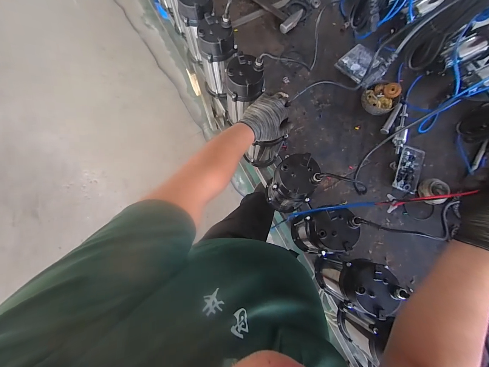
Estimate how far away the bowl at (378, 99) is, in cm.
90.0
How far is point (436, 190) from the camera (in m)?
0.773
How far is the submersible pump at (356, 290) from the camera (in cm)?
62.7
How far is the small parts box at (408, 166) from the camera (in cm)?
83.6
